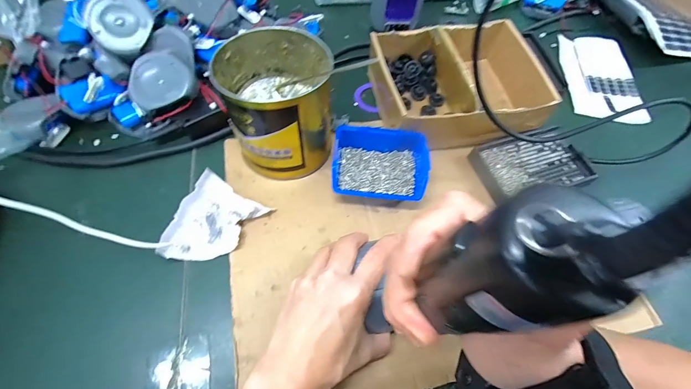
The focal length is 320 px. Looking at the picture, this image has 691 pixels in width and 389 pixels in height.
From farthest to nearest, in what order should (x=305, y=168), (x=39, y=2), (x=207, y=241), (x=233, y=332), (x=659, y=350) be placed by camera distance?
(x=39, y=2) > (x=305, y=168) > (x=207, y=241) > (x=233, y=332) > (x=659, y=350)

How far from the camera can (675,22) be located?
55.6 cm

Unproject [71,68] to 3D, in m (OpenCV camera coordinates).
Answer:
(-0.343, -0.157, 0.394)

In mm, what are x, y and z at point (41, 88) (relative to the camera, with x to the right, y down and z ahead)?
(-369, -128, 384)

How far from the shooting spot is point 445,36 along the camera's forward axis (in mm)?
437

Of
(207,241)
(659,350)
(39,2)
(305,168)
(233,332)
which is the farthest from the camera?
(39,2)

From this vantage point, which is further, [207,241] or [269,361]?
[207,241]

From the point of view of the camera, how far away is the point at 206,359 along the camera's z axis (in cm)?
29.6

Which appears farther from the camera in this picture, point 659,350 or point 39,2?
point 39,2

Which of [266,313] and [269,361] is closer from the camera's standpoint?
[269,361]

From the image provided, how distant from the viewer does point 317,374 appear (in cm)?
22.1

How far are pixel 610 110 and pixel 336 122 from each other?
1.382 ft

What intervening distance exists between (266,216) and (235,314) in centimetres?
10.8

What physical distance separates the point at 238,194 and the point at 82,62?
0.27 meters

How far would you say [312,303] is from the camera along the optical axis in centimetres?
24.0

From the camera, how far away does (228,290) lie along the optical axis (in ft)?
1.07

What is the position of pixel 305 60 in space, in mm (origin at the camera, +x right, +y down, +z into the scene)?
(-48, -159, 375)

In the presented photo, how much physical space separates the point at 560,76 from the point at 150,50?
59.9cm

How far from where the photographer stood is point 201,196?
14.36 inches

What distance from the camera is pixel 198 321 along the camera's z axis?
12.30 inches

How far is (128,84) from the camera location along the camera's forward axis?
39.4cm

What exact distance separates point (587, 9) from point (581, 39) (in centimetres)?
10.7

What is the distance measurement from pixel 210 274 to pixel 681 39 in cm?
83.4
